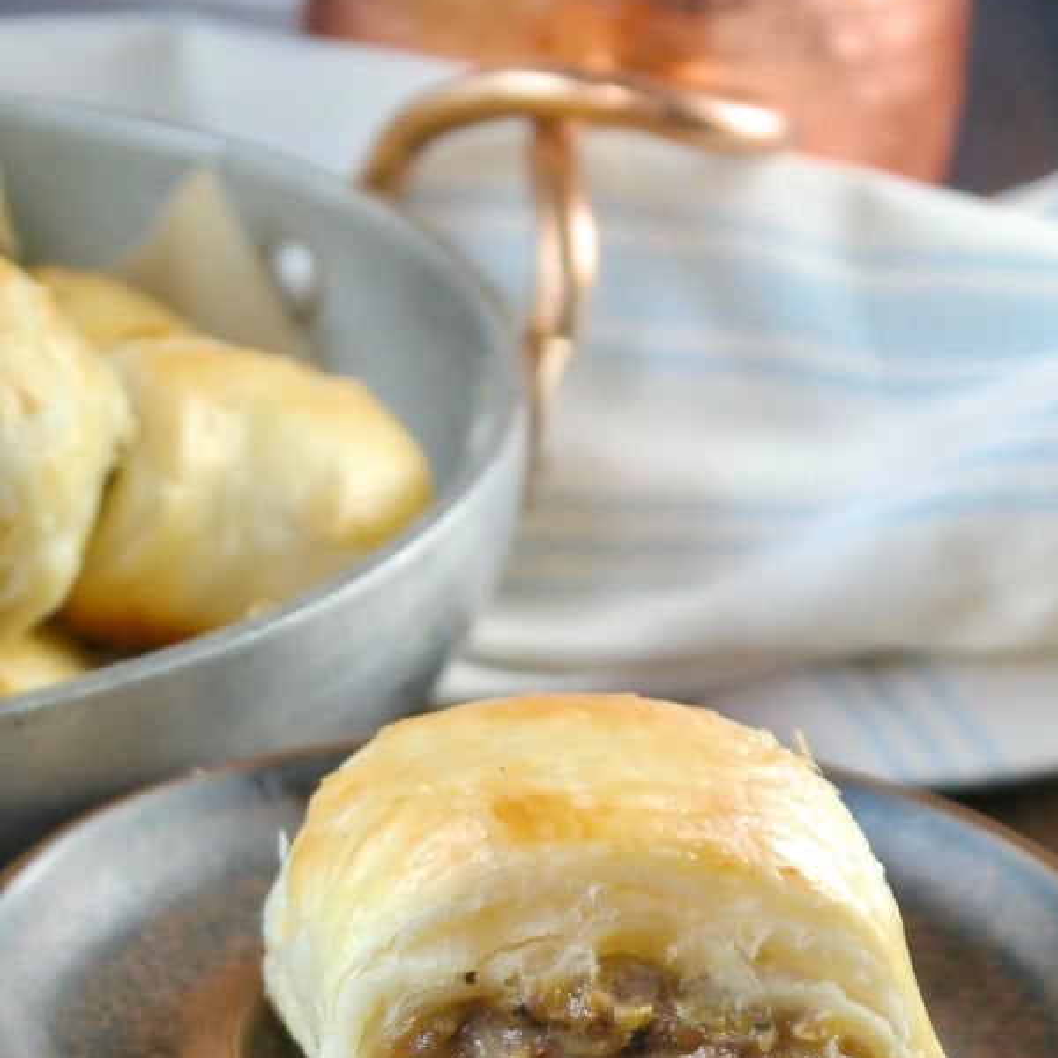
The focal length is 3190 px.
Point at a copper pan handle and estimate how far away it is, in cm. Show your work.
Location: (565, 175)
Opposite edges: (385, 196), (683, 89)
Apparent span = √((683 − 385)² + (196 − 89)²) = 317 px
Real span ≈ 5.4 cm
Distance = focal length × real span ÷ apparent span = 3190 × 5.4 ÷ 317 = 54.3 cm
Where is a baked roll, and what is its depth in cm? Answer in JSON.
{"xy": [598, 970], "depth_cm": 35.3}
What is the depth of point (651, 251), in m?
0.579
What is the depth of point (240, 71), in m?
0.602
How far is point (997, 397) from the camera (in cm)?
56.6
